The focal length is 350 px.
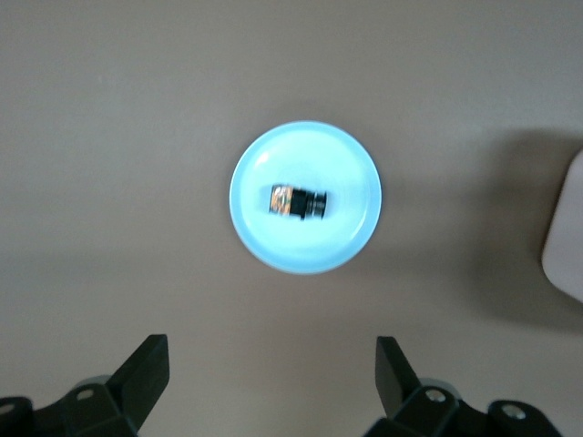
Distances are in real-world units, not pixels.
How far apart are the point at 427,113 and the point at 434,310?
259 millimetres

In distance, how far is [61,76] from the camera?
0.428 metres

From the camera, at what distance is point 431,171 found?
44.4 centimetres

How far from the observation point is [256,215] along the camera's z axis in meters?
0.448

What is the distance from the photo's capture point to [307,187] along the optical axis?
44.2 centimetres

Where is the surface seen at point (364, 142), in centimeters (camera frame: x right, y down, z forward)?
(8.8, -10.0, 43.9)

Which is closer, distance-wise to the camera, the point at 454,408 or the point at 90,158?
the point at 454,408

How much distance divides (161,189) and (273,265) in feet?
0.567

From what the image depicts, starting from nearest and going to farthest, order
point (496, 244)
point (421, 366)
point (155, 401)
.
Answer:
point (155, 401) < point (496, 244) < point (421, 366)

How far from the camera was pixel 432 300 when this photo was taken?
47.3cm

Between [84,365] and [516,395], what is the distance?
61.1cm

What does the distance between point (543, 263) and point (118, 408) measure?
1.671ft

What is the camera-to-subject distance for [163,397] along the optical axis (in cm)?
50.0

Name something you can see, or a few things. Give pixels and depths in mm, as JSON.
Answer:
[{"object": "switch", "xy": [298, 203], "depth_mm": 420}]

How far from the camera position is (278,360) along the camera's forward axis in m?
0.489

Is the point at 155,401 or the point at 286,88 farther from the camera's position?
the point at 286,88

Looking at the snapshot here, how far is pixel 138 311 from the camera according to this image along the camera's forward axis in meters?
0.478

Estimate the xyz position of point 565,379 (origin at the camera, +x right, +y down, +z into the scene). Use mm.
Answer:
(379, 220, 491)
